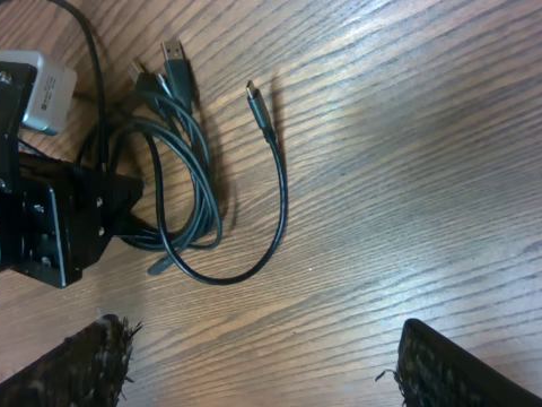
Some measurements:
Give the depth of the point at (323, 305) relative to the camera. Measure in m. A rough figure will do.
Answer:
Roughly 0.29 meters.
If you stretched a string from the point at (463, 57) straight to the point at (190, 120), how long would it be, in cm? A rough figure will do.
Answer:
Best guess: 17 centimeters.
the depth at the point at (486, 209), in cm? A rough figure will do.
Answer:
Approximately 22 centimeters.
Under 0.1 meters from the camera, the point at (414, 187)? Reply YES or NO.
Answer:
NO.
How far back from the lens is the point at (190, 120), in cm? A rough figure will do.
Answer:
26 centimeters, roughly.
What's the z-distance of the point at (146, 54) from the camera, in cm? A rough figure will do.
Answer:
The point at (146, 54) sits about 26 centimeters away.
